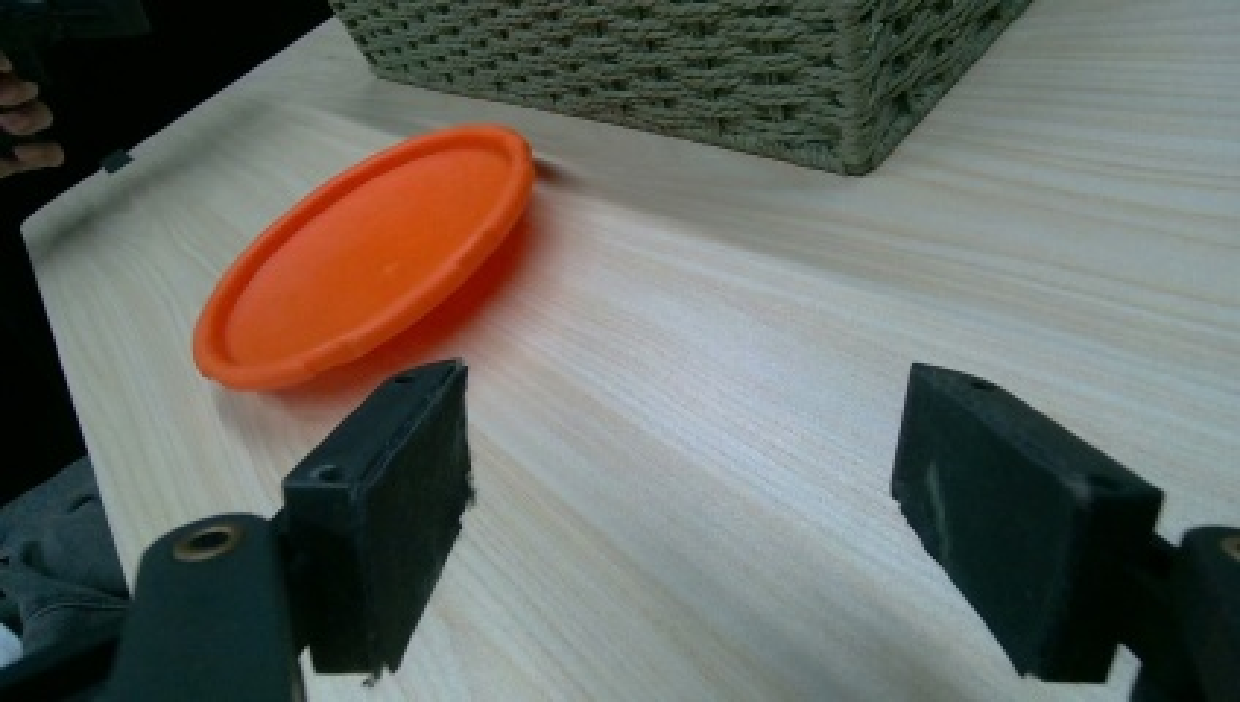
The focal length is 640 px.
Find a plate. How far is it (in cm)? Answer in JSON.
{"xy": [364, 253], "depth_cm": 27.8}
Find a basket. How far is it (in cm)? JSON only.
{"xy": [688, 68], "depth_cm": 22.5}
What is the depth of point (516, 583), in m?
0.157
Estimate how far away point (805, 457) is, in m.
0.152
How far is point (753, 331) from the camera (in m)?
0.182
